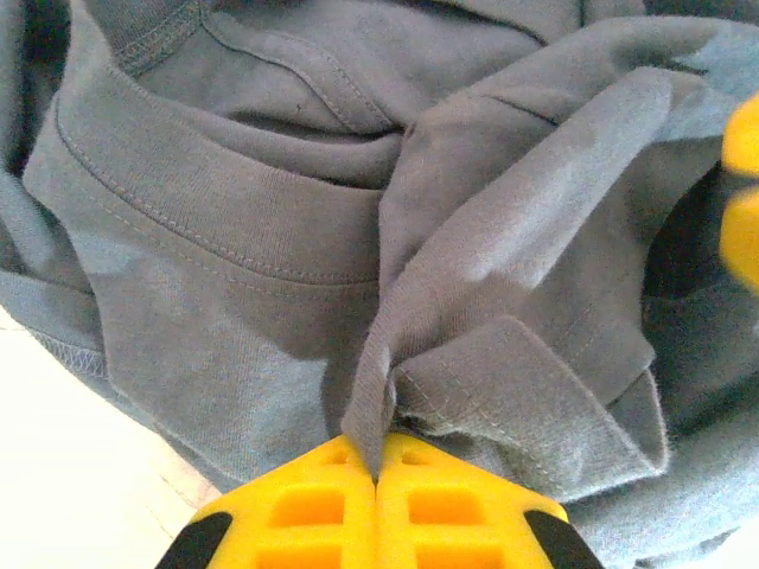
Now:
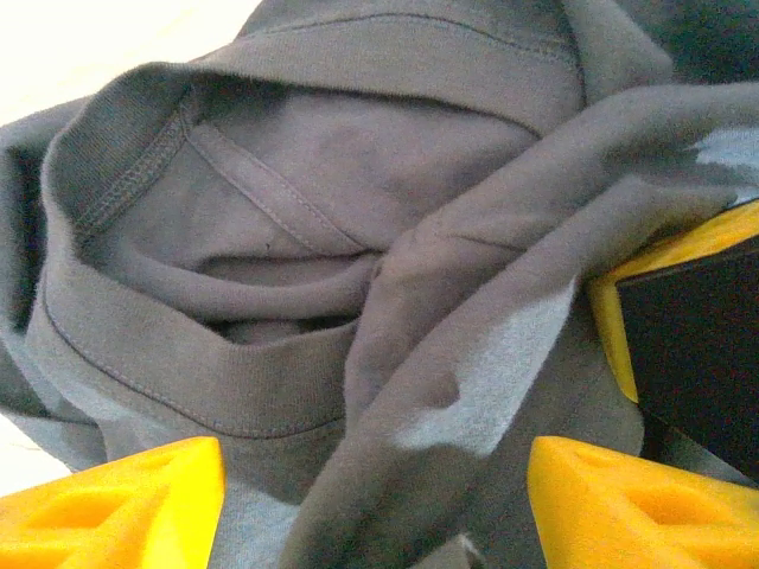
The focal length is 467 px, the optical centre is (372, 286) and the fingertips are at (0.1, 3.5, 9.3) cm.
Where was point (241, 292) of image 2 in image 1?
[275, 139]
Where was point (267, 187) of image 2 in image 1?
[302, 53]
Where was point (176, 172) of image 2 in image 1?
[190, 52]
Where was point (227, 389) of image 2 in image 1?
[264, 220]
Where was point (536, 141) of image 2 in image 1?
[545, 46]
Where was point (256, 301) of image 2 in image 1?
[291, 149]
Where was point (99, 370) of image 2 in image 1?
[118, 197]
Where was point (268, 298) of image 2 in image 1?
[304, 148]
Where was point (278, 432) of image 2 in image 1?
[306, 277]
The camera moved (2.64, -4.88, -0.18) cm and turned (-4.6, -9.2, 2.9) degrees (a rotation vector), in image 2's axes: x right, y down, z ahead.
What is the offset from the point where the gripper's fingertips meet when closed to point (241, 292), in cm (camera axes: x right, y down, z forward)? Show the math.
Same point in image 1: (275, 139)
Lens distortion: small
With the camera's turn undone = (275, 139) rotated by (4.6, 9.2, -2.9) degrees = (341, 104)
Disparity in y = 104 - 292 = -188 px
Pixels from centre = 104 - 286 = -182 px
Depth = (focal length * move down - pixels from centre * move ahead) / disparity = (467 * (-4.88) - (-182) * (-0.18)) / (-188) = (-2278.96 - 32.76) / (-188) = -2311.72 / (-188) = 12.3 cm
Right of the camera = (x - centre x) * depth / focal length = (241 - 372) * 12.3 / 467 = -3.5 cm
Down from the camera = (y - centre y) * depth / focal length = (292 - 286) * 12.3 / 467 = 0.2 cm
Offset = (right, down, depth) - fingertips = (-3.5, 0.2, 12.3) - (0.1, 3.5, 9.3) = (-3.6, -3.3, 3.0) cm
Between the fingers? no
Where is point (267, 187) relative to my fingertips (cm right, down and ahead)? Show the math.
Same point in image 1: (302, 53)
Lens distortion: small
With the camera's turn undone = (302, 53) rotated by (4.6, 9.2, -2.9) degrees = (363, 10)
Disparity in y = 10 - 187 = -177 px
Pixels from centre = 10 - 286 = -276 px
Depth = (focal length * move down - pixels from centre * move ahead) / disparity = (467 * (-4.88) - (-276) * (-0.18)) / (-177) = (-2278.96 - 49.68) / (-177) = -2328.64 / (-177) = 13.2 cm
Right of the camera = (x - centre x) * depth / focal length = (267 - 372) * 13.2 / 467 = -3.0 cm
Down from the camera = (y - centre y) * depth / focal length = (187 - 286) * 13.2 / 467 = -2.8 cm
Offset = (right, down, depth) - fingertips = (-3.0, -2.8, 13.2) - (0.1, 3.5, 9.3) = (-3.1, -6.3, 3.9) cm
Between the fingers? no
